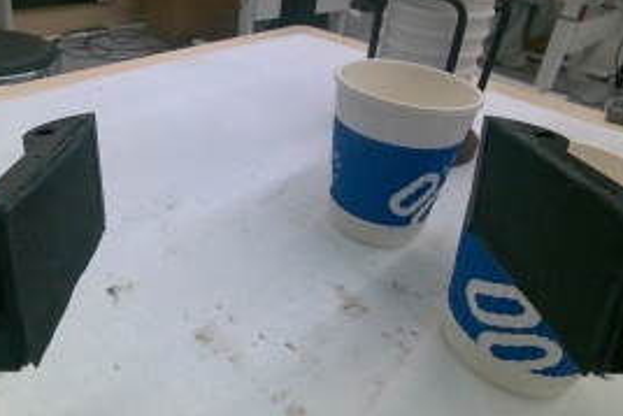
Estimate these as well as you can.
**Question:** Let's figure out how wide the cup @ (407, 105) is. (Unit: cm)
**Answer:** around 6.3 cm

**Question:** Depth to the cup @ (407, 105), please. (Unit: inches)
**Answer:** around 9.6 in

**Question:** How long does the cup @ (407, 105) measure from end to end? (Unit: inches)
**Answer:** around 4.3 in

